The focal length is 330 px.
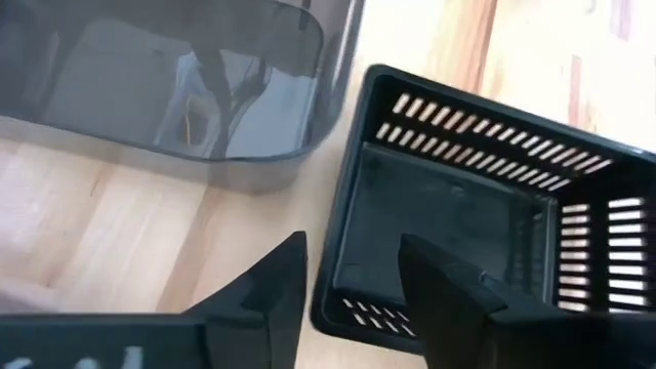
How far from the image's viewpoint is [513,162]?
18.8 cm

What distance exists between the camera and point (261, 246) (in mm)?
176

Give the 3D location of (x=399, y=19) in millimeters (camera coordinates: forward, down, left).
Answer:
(231, -117, -52)

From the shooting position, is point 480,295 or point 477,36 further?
point 477,36

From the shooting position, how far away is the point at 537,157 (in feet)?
0.591

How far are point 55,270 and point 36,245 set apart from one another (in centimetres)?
1.5

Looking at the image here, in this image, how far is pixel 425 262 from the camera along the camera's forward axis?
0.085 metres

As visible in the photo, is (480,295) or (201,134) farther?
(201,134)

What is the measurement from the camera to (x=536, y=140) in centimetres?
16.8

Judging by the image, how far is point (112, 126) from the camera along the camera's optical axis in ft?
0.580

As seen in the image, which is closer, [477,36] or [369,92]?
[369,92]

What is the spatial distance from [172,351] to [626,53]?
1.180ft

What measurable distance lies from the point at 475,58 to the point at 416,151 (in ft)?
0.307

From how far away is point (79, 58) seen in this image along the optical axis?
18.3 centimetres

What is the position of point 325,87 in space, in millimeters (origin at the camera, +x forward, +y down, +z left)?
(207, -62, 0)

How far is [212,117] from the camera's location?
0.617 ft

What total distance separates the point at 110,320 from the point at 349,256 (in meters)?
0.154
